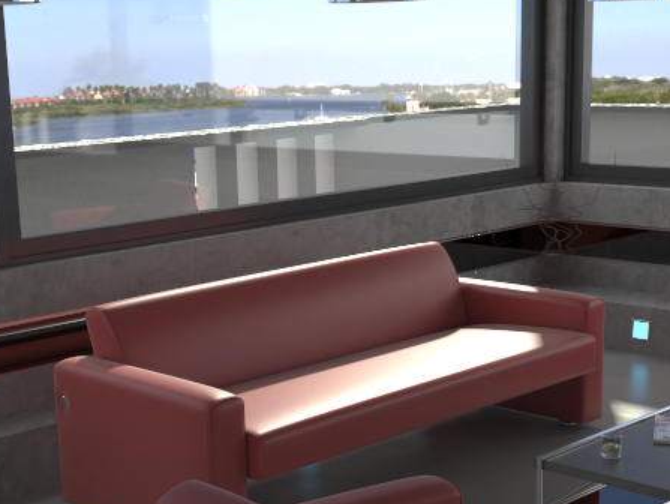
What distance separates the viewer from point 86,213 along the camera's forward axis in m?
6.50

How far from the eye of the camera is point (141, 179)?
6.73 metres

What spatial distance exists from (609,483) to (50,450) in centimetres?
256

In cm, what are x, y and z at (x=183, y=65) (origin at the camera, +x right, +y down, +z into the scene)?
(-78, -95, 686)

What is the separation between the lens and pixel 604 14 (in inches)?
348

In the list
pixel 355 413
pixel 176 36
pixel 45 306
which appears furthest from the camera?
pixel 176 36

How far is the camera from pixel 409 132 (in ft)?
26.8

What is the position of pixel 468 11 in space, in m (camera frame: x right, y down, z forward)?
(0.82, -1.48, 8.46)

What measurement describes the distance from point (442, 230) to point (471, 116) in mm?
820

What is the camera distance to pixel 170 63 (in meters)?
6.80

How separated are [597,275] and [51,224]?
399 centimetres

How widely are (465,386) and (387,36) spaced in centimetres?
285

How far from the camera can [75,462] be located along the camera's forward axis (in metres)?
5.48

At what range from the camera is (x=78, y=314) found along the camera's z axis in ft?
20.8

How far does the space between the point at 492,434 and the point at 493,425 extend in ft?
0.53

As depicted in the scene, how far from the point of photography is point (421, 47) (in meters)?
8.17

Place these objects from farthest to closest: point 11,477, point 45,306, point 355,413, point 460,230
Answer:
point 460,230
point 45,306
point 11,477
point 355,413

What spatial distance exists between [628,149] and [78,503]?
4.77 meters

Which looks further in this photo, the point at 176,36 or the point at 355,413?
the point at 176,36

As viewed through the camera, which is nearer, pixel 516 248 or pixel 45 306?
pixel 45 306

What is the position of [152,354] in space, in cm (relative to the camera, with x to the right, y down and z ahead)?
(-77, 43, 559)

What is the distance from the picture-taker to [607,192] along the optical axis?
875 cm
